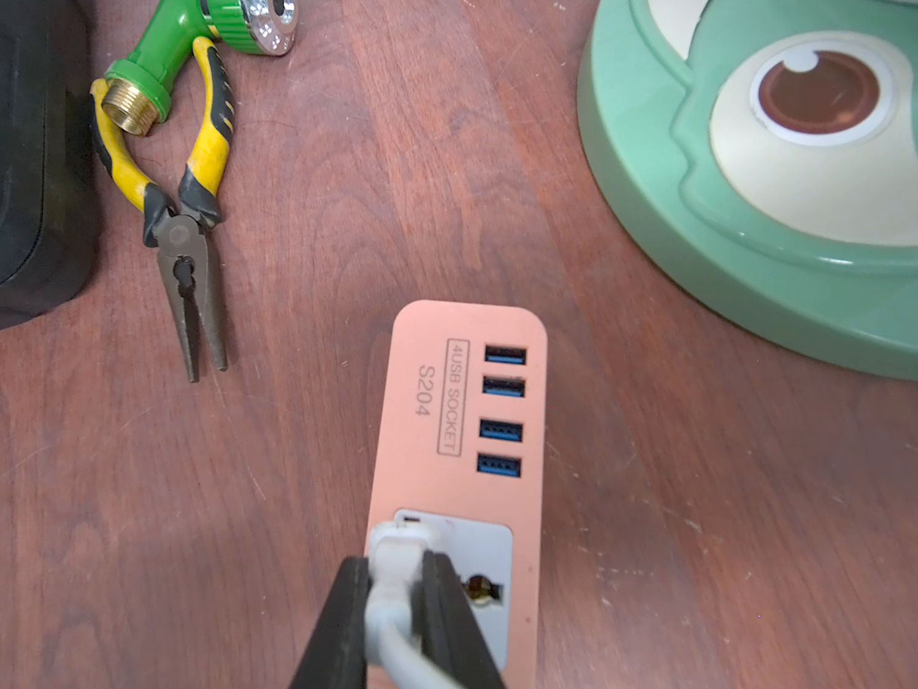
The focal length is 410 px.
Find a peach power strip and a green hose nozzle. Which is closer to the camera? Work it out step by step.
Peach power strip: pixel (460, 449), depth ≈ 11.3 cm
Green hose nozzle: pixel (240, 14), depth ≈ 19.7 cm
Depths: 11.3 < 19.7
Answer: peach power strip
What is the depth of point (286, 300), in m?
0.19
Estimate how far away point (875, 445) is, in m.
0.14
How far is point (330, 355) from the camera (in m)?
0.18
